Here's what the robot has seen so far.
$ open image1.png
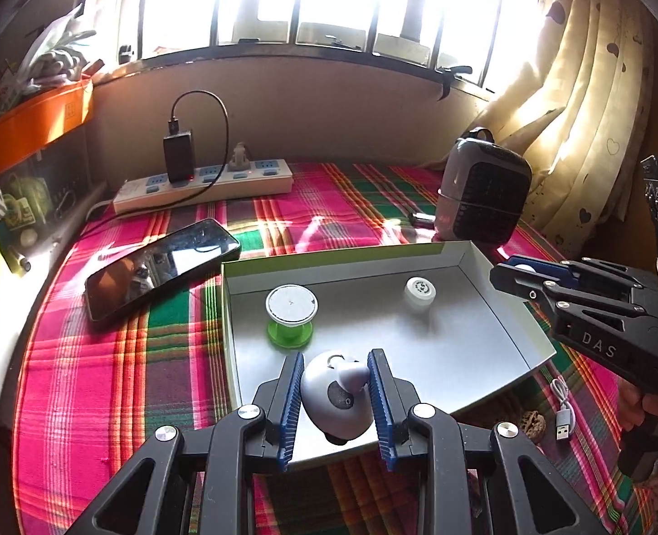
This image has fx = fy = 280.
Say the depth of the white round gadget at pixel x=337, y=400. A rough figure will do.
0.10 m
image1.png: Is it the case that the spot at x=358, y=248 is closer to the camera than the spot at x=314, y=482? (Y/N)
N
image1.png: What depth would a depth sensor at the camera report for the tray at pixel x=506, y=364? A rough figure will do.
0.20 m
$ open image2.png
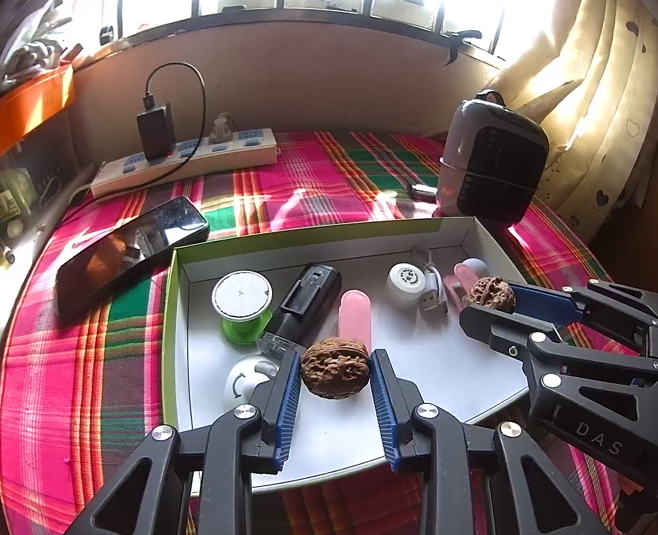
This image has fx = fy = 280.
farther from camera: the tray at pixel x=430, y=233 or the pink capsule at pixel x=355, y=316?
The tray
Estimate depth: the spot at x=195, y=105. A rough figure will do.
0.37 m
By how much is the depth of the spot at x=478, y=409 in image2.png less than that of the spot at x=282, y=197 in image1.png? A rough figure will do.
0.22 m
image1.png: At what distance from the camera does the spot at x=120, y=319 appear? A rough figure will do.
0.18 m
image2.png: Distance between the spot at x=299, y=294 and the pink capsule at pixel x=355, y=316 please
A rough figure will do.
0.04 m
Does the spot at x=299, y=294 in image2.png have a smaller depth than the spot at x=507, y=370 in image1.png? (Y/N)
Y
